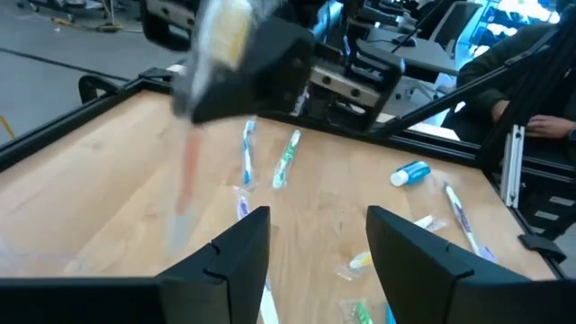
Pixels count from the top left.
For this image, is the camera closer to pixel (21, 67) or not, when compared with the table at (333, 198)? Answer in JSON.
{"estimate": false}
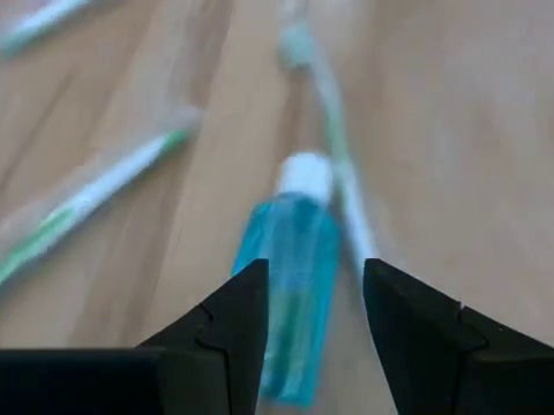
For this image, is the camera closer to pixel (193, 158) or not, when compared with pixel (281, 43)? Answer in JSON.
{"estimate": true}
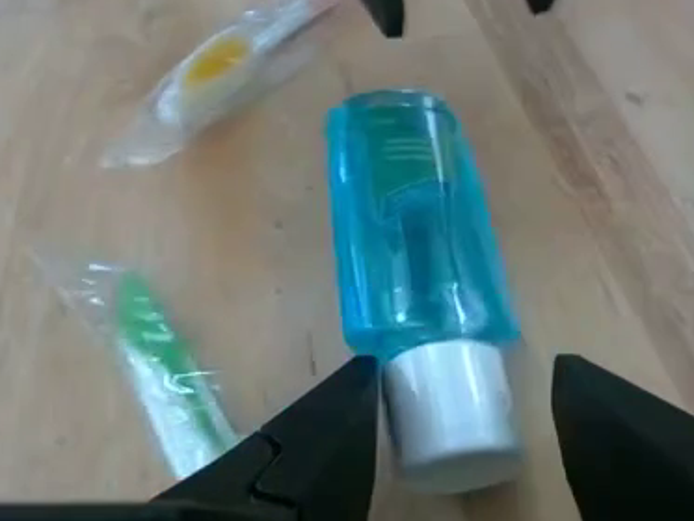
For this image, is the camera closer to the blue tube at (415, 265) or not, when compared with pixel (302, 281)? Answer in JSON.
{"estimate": true}
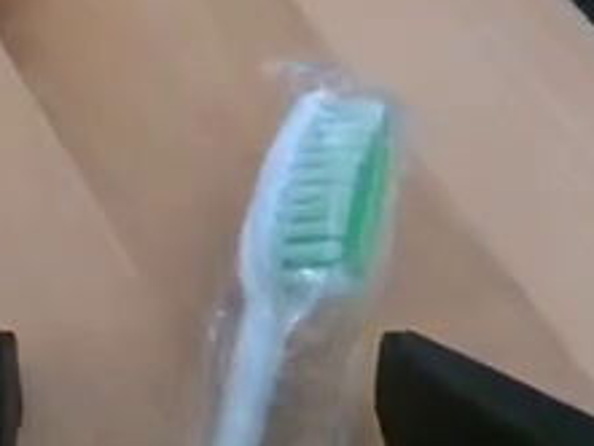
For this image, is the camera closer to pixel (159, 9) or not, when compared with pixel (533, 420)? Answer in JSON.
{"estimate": false}
